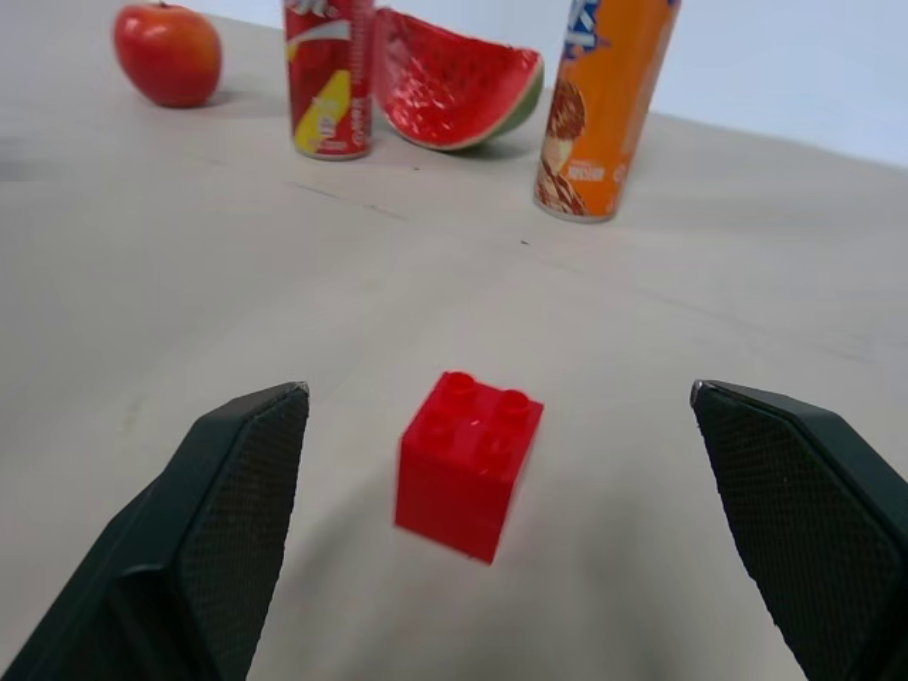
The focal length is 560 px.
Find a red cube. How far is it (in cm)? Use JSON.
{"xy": [471, 466], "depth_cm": 13.7}
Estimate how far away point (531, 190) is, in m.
0.374
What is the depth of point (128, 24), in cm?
39.0
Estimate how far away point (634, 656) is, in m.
0.129
